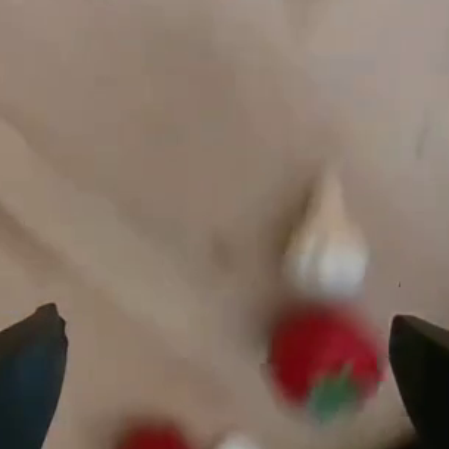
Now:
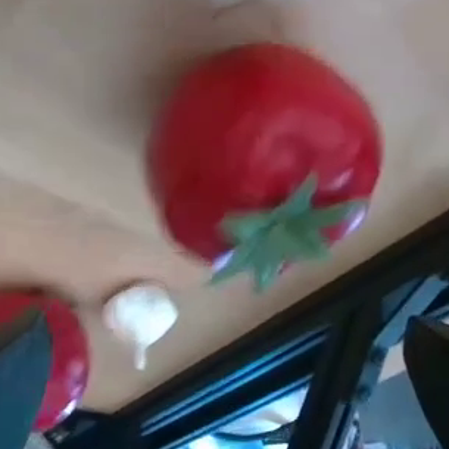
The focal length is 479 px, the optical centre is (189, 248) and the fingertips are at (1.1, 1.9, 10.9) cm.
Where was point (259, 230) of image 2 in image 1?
[327, 381]
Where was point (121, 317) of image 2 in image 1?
out of view
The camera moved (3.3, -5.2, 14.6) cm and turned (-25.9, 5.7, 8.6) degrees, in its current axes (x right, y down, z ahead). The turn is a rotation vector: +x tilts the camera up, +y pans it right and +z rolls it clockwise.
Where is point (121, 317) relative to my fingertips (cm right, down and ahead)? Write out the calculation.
In image 1: out of view, so can't triangulate
Estimated depth ≈ 23.9 cm
Right of the camera = (x − centre x) × depth ÷ focal length = (121 − 189) × 23.9 ÷ 479 = -3.4 cm
Down from the camera = (y − centre y) × depth ÷ focal length = (317 − 248) × 23.9 ÷ 479 = 3.4 cm
From the fingertips = (right, down, depth) − fingertips = (-3.4, 3.4, 23.9) − (1.1, 1.9, 10.9) = (-4.5, 1.5, 13.0) cm
Between the fingers? no
